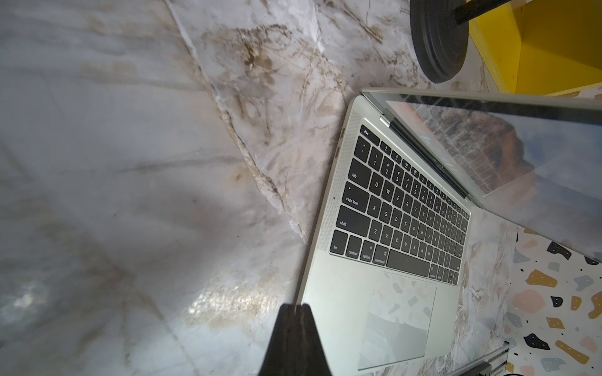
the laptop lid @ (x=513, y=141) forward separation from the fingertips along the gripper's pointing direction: 70 millimetres
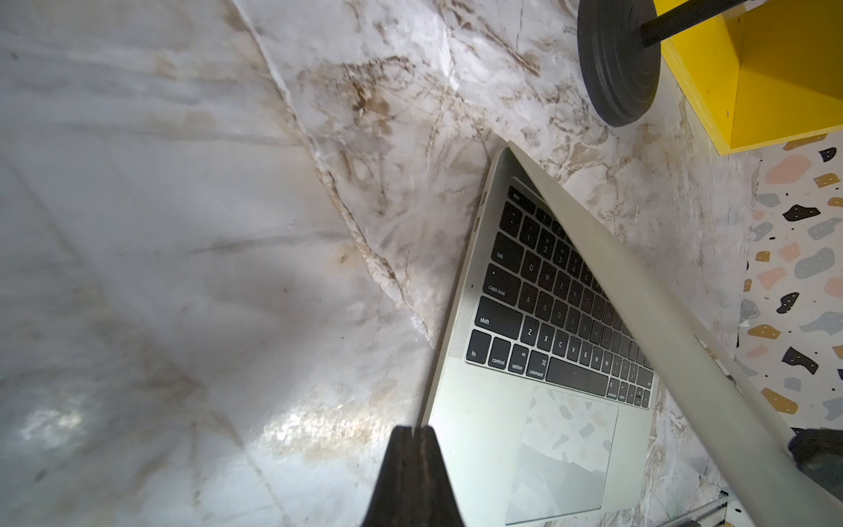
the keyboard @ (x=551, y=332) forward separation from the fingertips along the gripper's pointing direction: 106 millimetres
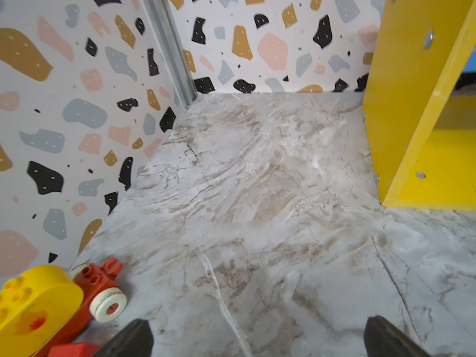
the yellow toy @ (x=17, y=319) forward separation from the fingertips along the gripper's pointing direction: 44 millimetres
